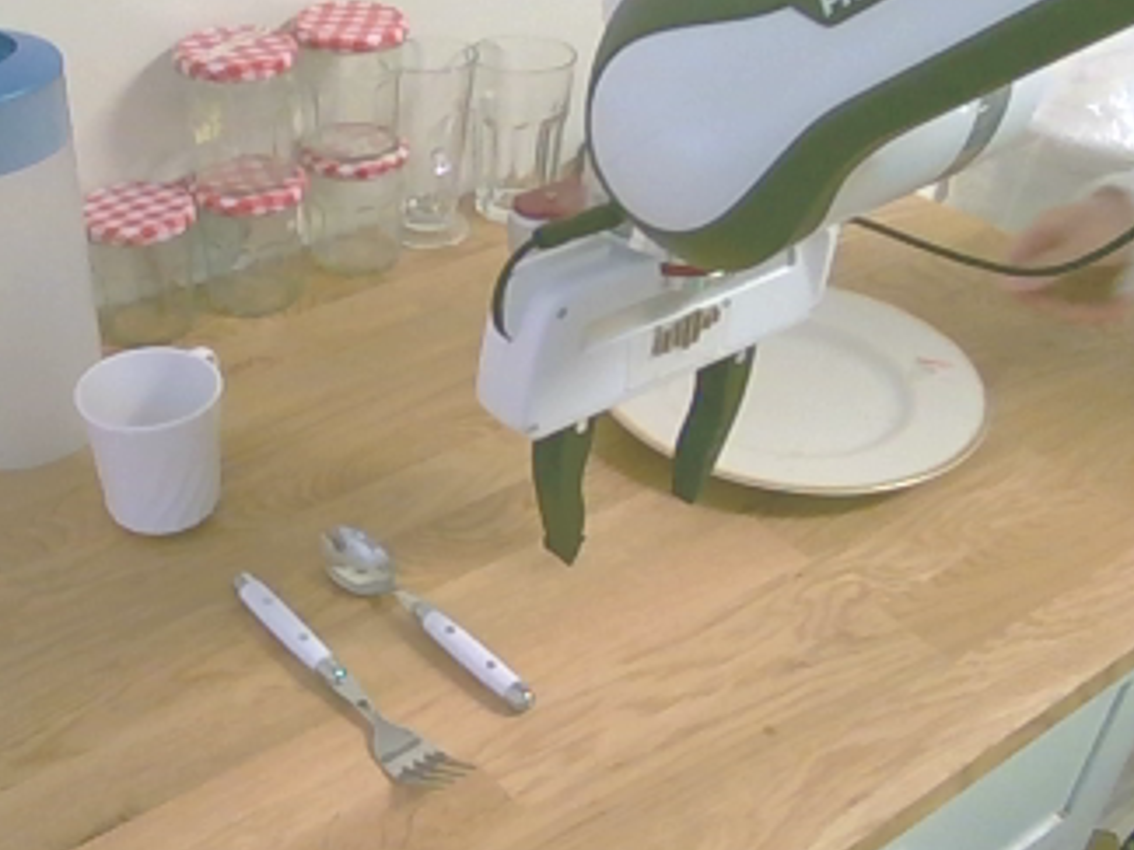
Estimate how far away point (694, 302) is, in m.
0.626
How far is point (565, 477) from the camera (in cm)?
65.3
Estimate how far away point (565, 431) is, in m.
0.631
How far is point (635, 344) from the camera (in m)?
0.615
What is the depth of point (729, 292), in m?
0.637
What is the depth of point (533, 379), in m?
0.586
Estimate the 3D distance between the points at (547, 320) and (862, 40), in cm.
20.6
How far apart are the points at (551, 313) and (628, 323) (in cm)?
5.4
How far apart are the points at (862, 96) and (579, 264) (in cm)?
19.7
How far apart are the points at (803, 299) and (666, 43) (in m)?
0.279
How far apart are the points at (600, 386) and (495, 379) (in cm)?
5.2
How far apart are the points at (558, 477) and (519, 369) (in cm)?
9.3
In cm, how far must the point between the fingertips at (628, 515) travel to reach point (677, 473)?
4.1
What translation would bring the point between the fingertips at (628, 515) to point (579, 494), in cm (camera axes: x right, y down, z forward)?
-3.4, -1.2, -5.4
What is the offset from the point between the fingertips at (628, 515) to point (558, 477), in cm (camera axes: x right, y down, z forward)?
-4.5, -2.0, -5.6
